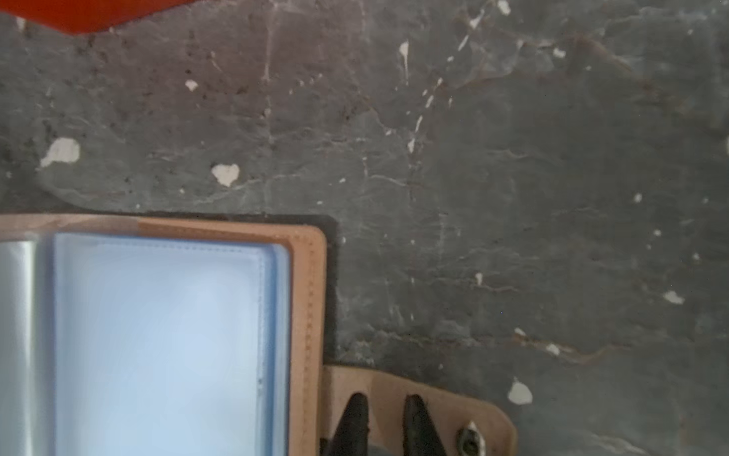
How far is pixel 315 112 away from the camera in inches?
4.07

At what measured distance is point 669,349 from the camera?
0.10 metres

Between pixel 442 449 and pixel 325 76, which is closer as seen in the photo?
pixel 442 449

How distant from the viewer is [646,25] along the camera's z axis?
3.68 inches

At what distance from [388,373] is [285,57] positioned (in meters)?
0.10

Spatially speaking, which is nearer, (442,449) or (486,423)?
(442,449)

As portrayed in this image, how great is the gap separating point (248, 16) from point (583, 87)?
0.341 feet

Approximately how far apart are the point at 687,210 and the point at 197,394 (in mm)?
157

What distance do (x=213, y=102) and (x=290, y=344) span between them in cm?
7.3

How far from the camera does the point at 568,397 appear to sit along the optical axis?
0.339ft

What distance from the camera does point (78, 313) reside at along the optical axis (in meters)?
0.10

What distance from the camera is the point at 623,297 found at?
0.10m

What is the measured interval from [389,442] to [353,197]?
7.3cm

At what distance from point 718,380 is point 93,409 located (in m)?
0.19

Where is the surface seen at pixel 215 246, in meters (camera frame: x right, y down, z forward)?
(-0.042, 0.005, 0.099)

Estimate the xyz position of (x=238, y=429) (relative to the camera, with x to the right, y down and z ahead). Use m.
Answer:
(-0.037, 0.055, 0.103)

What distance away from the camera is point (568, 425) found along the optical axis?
10.4 cm

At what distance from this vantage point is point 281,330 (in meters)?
0.10

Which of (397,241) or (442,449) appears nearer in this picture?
(442,449)

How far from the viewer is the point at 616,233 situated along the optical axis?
9.9 cm

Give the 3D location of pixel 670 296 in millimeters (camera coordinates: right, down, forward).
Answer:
(96, 20, 99)
